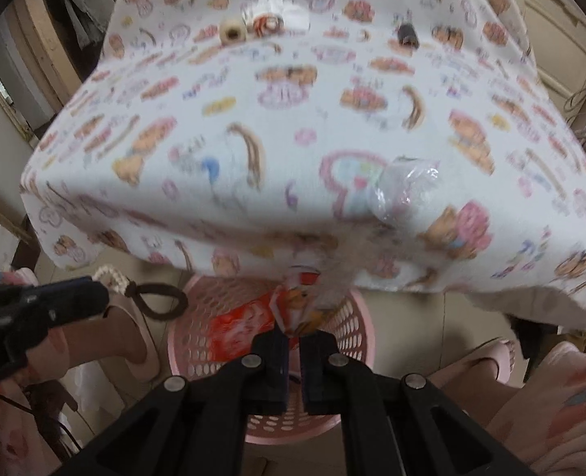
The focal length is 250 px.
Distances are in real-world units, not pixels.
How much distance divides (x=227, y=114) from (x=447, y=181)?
10.4 cm

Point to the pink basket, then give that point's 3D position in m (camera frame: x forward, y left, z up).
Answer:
[359, 318], at (0.264, -0.076, -0.091)

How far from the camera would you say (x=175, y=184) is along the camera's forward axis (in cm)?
9.8

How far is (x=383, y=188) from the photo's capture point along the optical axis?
0.083 m

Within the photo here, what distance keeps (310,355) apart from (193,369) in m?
0.265

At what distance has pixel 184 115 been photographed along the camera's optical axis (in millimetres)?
115

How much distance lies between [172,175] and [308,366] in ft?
0.308

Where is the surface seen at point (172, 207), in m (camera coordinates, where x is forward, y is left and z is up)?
(0.107, 0.056, 0.015)

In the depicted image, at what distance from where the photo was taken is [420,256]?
10.4 cm

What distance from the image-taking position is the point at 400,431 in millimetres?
53

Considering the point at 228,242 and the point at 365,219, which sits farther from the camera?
the point at 228,242

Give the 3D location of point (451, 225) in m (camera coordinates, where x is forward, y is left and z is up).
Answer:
(0.080, -0.059, 0.005)

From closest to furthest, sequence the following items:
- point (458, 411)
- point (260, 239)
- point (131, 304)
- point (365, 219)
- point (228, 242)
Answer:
point (458, 411)
point (365, 219)
point (260, 239)
point (228, 242)
point (131, 304)

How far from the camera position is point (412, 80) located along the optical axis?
0.394ft

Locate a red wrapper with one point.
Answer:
[241,326]

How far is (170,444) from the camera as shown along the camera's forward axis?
1.61 inches

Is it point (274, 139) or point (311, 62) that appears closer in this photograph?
point (274, 139)

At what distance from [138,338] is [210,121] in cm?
50.5

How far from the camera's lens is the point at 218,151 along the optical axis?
0.097 m
